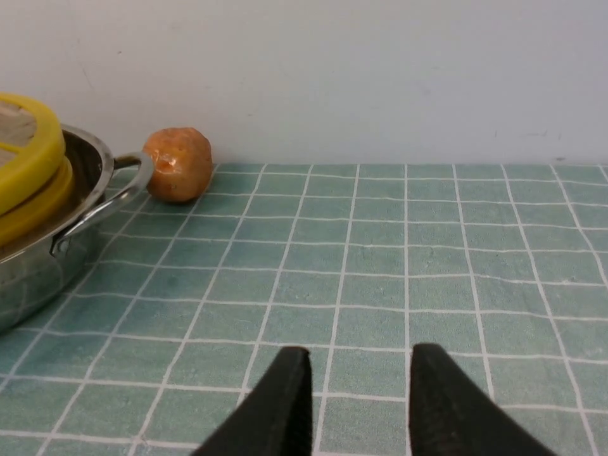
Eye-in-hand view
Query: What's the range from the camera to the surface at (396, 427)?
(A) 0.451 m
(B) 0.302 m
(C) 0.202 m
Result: (B) 0.302 m
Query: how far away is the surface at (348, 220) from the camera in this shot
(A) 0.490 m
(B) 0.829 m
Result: (A) 0.490 m
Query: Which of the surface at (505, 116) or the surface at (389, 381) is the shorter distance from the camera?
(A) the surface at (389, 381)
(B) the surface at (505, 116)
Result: (A) the surface at (389, 381)
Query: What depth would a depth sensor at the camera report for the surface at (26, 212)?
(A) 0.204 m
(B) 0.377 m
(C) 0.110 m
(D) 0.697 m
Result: (B) 0.377 m
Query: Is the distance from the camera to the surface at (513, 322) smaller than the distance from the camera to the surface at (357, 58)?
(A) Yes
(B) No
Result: (A) Yes
